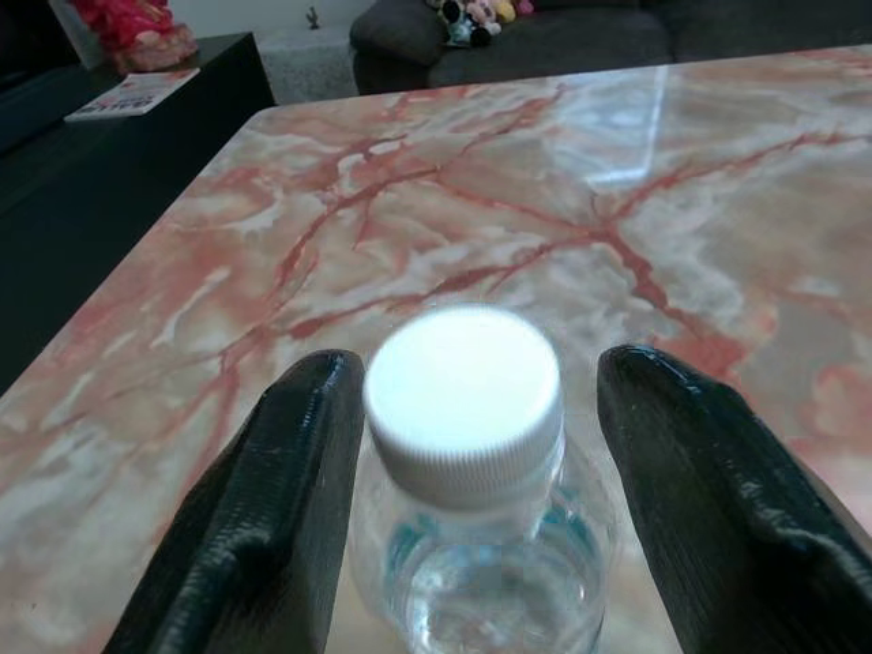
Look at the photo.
> Would a ruler show the white cap as wider than 0.015 m?
A: No
B: Yes
B: Yes
> Could you estimate how far the bottle is from the camera?
A: 0.06 m
B: 0.04 m
C: 0.08 m
D: 0.11 m
C: 0.08 m
